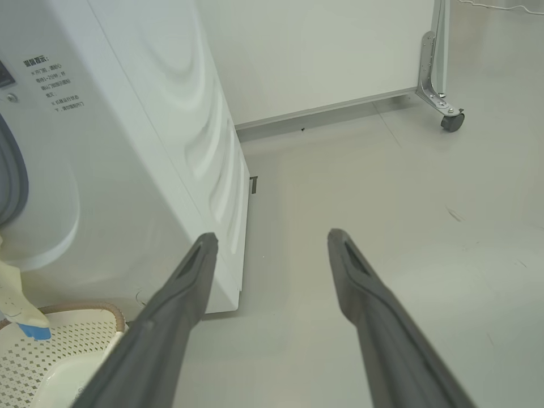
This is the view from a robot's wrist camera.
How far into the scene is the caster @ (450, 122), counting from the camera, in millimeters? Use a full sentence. The range from the camera to the caster @ (450, 122) is 786 mm.
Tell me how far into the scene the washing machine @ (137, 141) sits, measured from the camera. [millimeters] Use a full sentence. The washing machine @ (137, 141) appears at a camera distance of 285 mm.
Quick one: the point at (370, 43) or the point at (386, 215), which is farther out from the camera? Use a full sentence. Of the point at (386, 215) and the point at (370, 43), the one sitting further away is the point at (370, 43).
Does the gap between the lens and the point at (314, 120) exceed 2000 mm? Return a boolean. false
